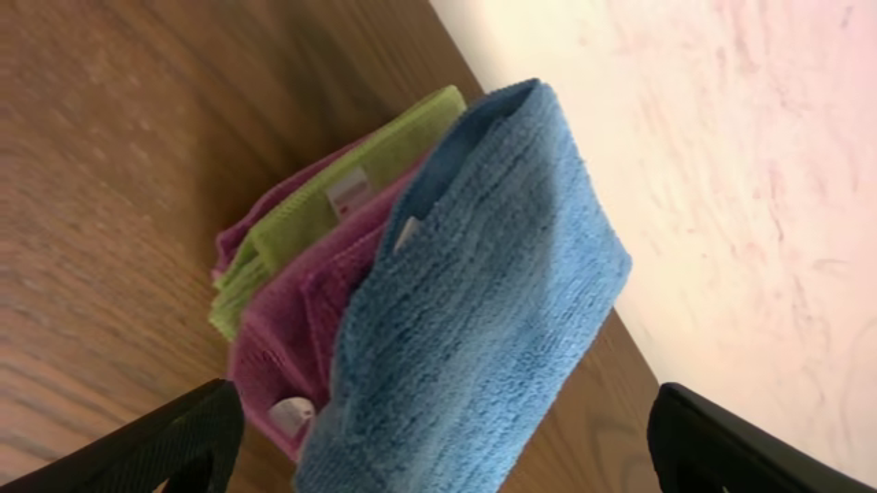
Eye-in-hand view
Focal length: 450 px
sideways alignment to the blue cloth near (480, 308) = Right: 0.015 m.
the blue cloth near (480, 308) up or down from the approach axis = Down.
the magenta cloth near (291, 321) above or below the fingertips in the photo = Above.
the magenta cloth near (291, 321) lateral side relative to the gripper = Left.
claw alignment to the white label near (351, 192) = Left: 0.040 m, up: 0.007 m.
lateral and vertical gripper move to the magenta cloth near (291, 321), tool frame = Left: 0.056 m, down: 0.025 m.
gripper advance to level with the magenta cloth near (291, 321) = 0.066 m.
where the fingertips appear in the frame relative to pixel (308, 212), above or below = Below.
